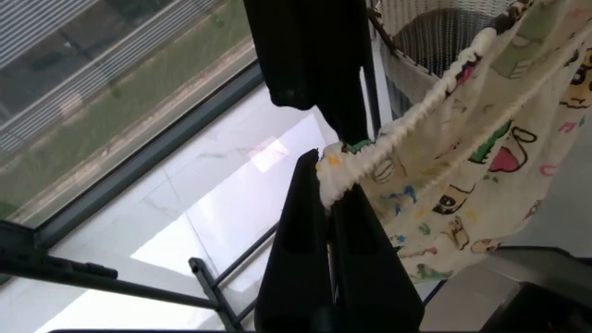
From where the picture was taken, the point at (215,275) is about 98.6 centimetres away.
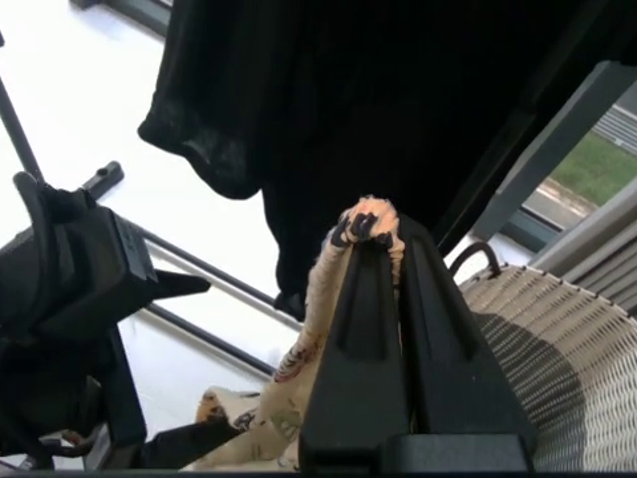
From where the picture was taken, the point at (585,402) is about 71.1 centimetres away.
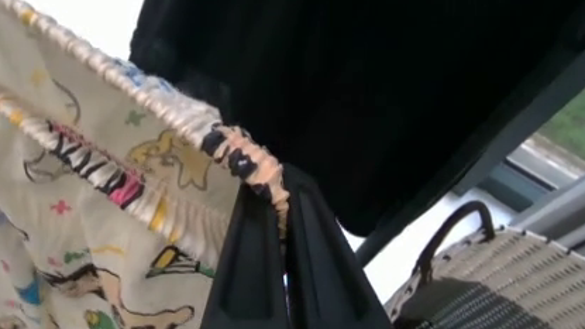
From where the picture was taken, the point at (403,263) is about 109.1 centimetres away.
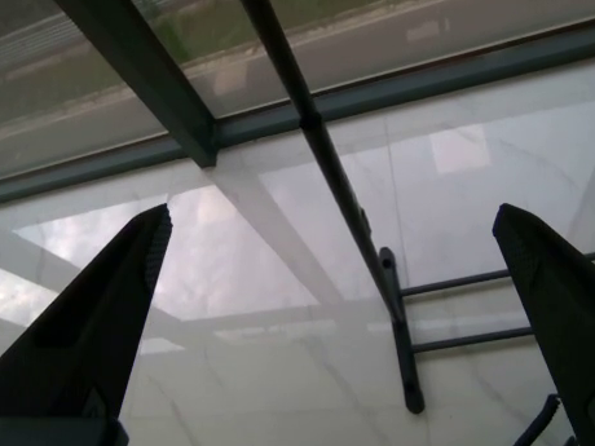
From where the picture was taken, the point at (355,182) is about 121.6 centimetres away.
